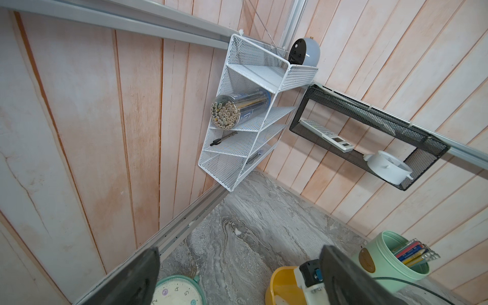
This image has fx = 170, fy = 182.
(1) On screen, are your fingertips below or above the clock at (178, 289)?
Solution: The fingertips appear above the clock at (178, 289) in the photo.
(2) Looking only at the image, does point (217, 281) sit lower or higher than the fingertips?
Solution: In the image, point (217, 281) appears lower than the fingertips.
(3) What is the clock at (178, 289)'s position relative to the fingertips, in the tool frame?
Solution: That's 11.9 cm left, 28.1 cm down and 12.5 cm forward.
